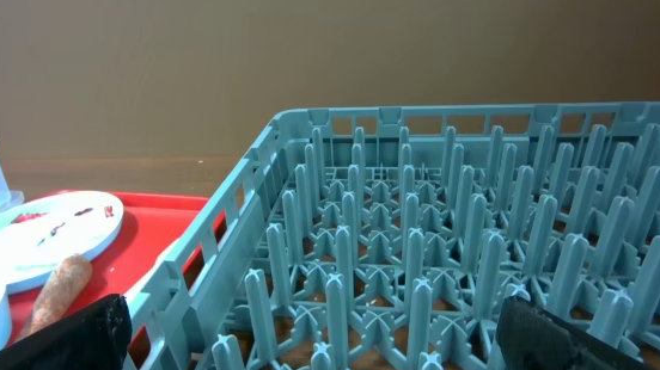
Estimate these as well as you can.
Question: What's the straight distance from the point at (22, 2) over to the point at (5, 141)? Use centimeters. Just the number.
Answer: 26

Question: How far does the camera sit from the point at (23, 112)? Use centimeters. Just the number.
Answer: 65

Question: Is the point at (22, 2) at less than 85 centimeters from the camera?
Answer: yes

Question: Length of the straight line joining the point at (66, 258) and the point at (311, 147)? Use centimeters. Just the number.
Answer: 27

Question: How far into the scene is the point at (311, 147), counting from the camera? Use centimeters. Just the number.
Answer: 43

